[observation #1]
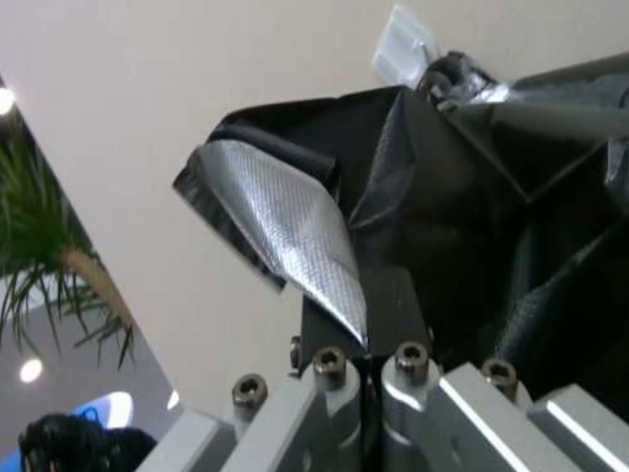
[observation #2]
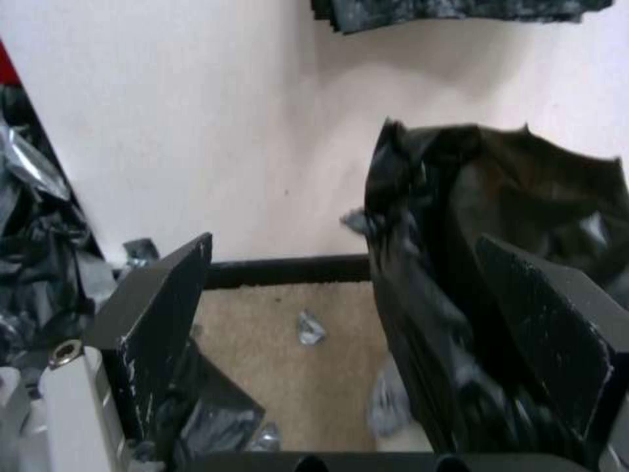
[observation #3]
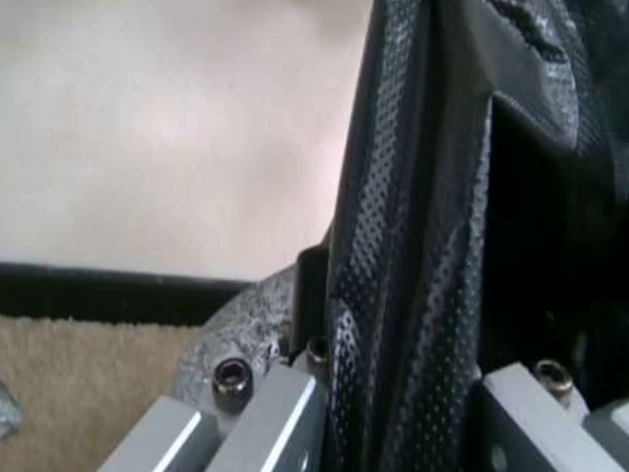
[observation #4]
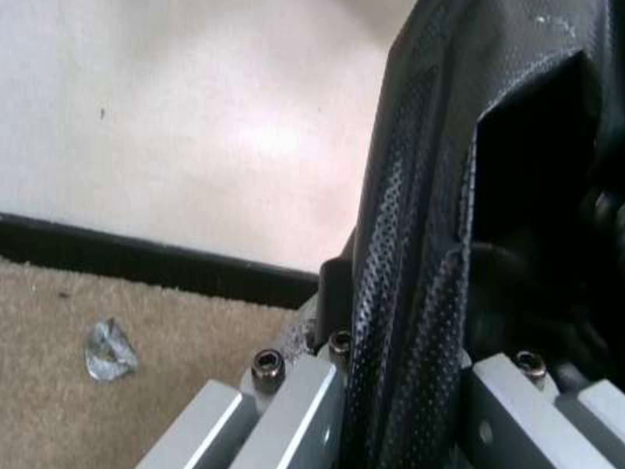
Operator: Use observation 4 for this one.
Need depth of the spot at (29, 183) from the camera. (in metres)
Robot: About 0.406 m.
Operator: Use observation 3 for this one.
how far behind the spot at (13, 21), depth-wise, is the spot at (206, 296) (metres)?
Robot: About 0.165 m.
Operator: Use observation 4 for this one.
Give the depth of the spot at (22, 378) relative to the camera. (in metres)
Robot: About 0.384 m.
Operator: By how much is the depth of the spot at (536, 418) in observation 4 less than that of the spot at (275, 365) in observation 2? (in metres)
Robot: 0.469 m.
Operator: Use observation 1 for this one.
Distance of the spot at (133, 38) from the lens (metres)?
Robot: About 0.586 m.
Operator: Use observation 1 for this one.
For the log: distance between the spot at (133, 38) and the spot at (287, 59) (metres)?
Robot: About 0.306 m.
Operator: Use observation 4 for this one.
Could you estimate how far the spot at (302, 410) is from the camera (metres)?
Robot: About 0.082 m.
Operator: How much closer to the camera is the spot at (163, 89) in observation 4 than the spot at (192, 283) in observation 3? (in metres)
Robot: 0.116 m.
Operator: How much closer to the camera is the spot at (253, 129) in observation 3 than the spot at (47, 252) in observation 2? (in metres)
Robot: 0.069 m.
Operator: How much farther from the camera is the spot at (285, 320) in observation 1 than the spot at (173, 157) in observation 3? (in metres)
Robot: 0.074 m.
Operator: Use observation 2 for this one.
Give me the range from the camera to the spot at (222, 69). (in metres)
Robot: About 0.444 m.
